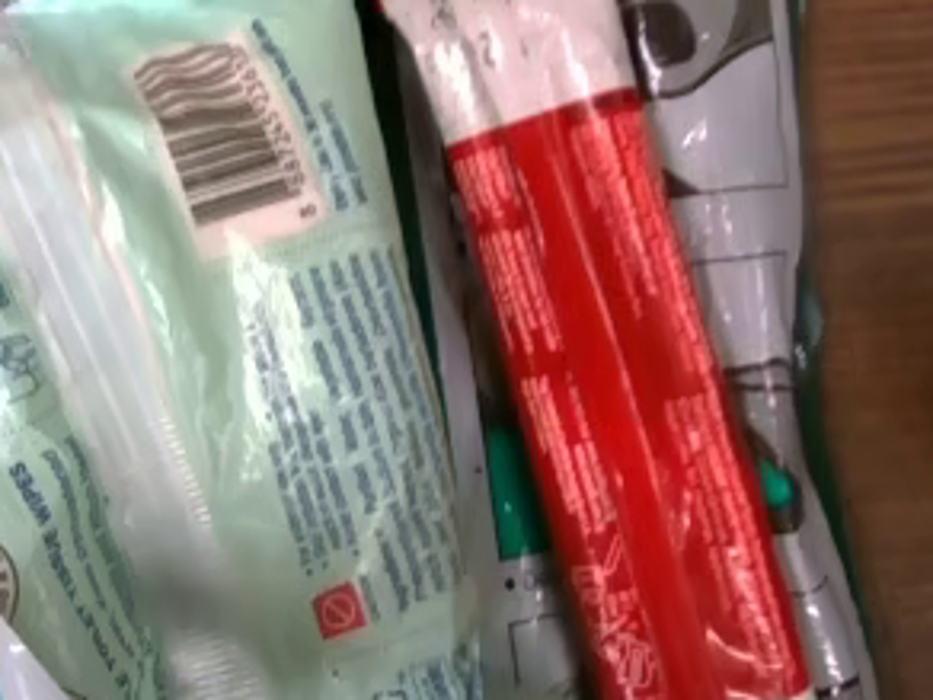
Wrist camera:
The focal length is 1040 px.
From where the picture was taken, the green packet is about 0.12 metres away.
End to end, the barcode at pixel <231, 151> spans about 0.02 metres.
The picture puts the barcode at pixel <231, 151> at a depth of 0.12 metres.
